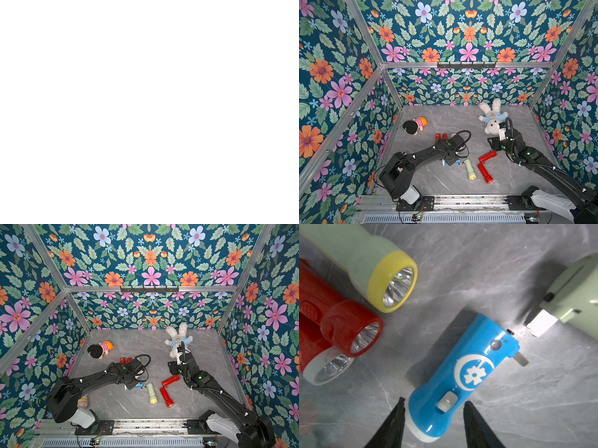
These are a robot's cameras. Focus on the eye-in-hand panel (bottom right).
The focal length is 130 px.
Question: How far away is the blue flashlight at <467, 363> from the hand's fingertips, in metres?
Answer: 0.039 m

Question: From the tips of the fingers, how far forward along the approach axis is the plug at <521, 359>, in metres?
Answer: 0.034 m

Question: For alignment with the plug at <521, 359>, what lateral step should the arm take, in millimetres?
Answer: right: 80 mm

